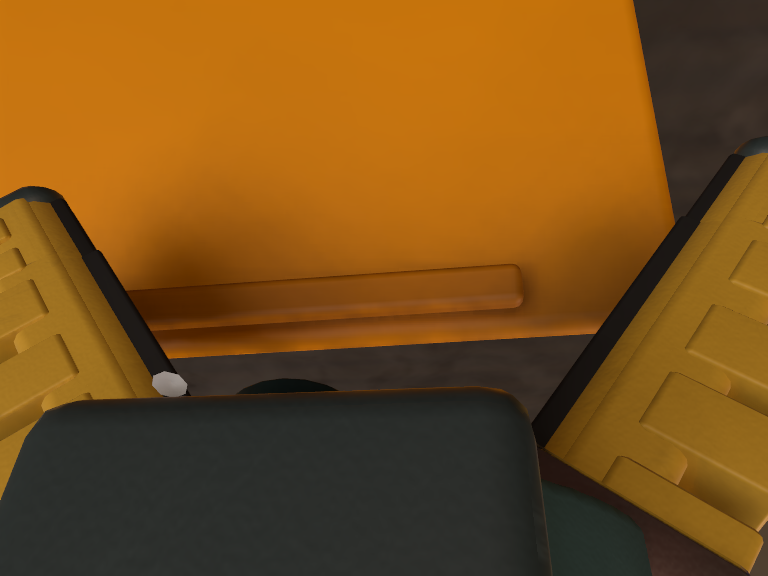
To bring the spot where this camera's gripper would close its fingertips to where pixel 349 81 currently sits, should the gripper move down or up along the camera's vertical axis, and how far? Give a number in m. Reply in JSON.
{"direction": "up", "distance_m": 0.040}

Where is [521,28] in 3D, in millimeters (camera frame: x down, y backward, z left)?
(-64, -172, -34)

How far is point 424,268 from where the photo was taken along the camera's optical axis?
0.504 ft

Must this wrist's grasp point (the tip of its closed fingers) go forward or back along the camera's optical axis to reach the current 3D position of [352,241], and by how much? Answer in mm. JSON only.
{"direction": "forward", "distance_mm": 28}

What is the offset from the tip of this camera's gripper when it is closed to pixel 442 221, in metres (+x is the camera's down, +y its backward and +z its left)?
(-0.003, -0.027, -0.012)

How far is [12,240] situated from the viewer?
11.3 cm

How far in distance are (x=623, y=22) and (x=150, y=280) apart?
0.129m

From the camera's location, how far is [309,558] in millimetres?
35

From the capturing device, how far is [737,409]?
0.260 feet

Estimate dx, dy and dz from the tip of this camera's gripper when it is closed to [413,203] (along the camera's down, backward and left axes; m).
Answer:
(-0.007, -0.030, -0.006)

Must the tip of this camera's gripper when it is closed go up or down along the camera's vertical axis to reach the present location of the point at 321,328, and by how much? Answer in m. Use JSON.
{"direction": "down", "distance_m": 0.021}

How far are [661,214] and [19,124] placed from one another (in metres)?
0.161

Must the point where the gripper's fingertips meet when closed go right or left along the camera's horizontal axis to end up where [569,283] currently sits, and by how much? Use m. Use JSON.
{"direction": "right", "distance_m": 0.039}

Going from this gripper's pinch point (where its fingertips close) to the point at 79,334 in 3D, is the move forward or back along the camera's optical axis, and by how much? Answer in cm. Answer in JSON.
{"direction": "back", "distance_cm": 3.2}

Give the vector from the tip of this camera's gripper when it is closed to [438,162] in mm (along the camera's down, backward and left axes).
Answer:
(-17, -33, -12)

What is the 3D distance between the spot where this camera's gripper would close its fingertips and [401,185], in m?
0.034

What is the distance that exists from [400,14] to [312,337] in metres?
0.088

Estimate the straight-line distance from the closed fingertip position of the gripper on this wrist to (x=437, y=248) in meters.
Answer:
0.028

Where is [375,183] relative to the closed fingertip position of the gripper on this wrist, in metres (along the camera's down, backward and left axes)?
(-0.013, -0.033, 0.003)

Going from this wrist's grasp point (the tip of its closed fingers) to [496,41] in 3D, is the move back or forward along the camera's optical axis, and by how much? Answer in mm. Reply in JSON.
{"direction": "forward", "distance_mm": 42}
